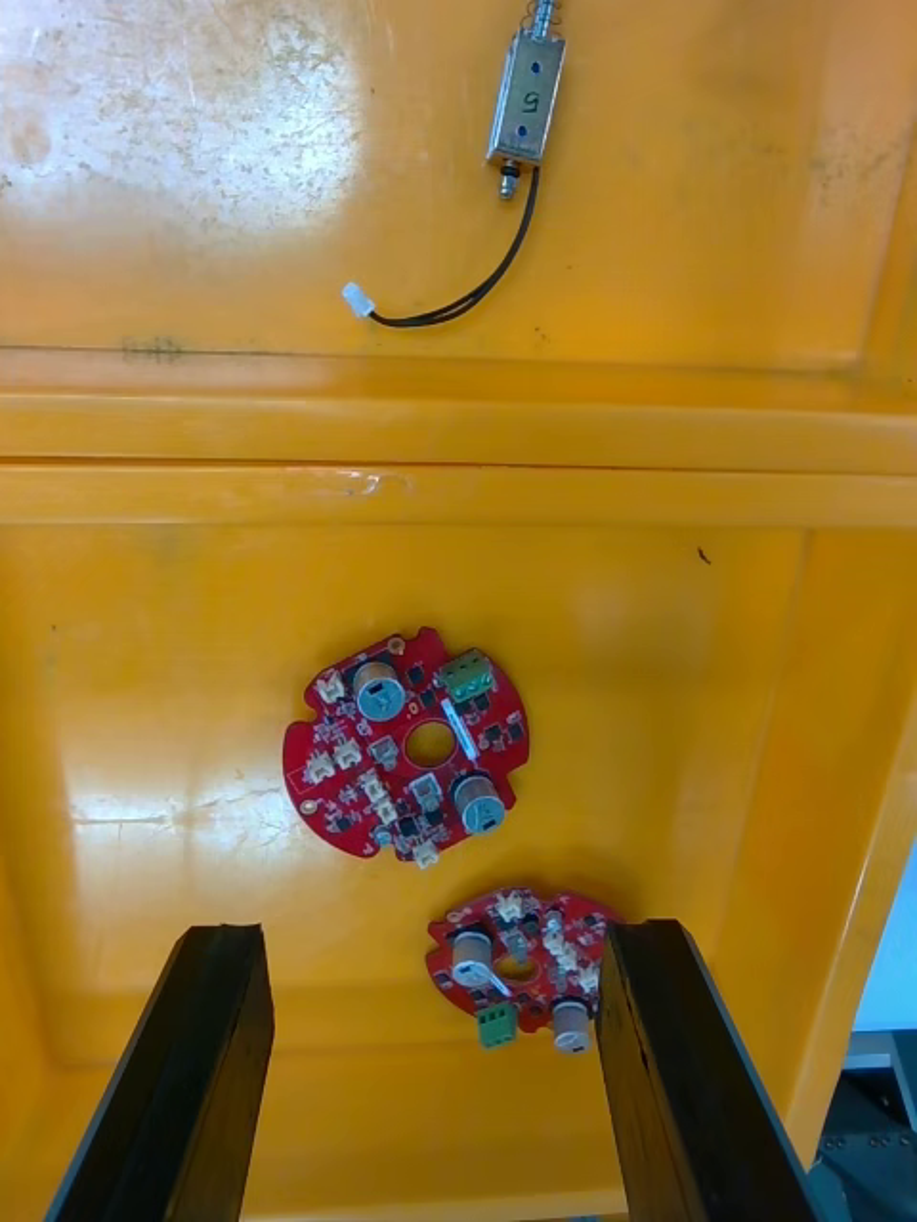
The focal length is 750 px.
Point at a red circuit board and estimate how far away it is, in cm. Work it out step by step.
Pixel: (329, 770)
Edge pixels: (304, 819), (505, 677)
Size in the image = √((505 − 304)² + (819 − 677)²) = 246 px
Actual size ≈ 9.1 cm
Distance = focal length × actual size / size in the image = 750 × 9.1 / 246 = 27.7 cm
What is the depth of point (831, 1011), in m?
0.268
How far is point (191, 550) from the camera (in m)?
0.252
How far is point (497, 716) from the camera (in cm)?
27.8
